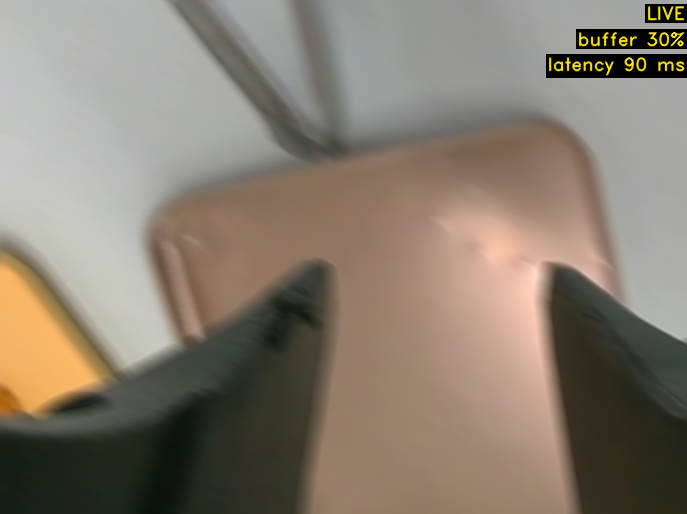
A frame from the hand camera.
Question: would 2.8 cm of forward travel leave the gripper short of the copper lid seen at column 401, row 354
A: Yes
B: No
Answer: A

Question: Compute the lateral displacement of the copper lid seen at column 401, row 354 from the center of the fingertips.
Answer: 1.5 cm to the left

